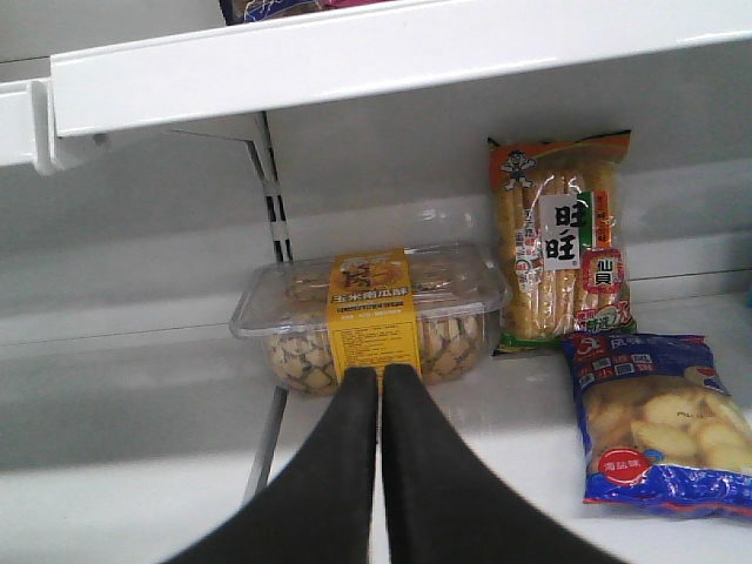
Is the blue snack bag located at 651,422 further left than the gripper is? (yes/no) No.
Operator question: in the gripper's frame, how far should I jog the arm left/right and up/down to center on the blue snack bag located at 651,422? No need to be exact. 19 cm right; 18 cm down.
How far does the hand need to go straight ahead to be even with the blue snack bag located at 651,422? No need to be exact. ~23 cm.
